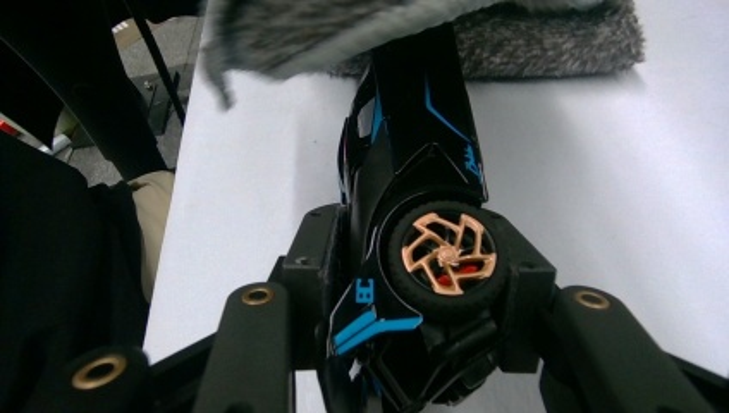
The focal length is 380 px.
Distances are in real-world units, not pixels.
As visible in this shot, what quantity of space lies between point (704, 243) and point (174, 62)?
1573 millimetres

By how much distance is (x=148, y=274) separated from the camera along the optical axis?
0.257 m

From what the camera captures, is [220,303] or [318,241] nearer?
[318,241]

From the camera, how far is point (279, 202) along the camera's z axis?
15.8 cm

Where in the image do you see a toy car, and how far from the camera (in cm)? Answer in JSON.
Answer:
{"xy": [413, 250], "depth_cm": 7.5}

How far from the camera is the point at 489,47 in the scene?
17.4 centimetres

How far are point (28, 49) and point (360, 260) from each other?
0.414m

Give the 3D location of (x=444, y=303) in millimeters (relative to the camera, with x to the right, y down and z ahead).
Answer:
(15, 18, 69)

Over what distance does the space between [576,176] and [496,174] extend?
31 mm

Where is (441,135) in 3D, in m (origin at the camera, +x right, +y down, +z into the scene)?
(0.019, -0.017, 0.091)

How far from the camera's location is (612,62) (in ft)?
0.549

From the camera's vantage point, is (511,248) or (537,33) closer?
(511,248)

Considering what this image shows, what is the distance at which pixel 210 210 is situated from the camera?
160 mm

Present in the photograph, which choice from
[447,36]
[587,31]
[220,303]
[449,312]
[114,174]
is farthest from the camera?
[114,174]

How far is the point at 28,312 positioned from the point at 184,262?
114 mm

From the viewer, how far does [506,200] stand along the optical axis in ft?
0.481

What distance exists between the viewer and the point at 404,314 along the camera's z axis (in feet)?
0.230

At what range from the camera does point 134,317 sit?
8.54 inches
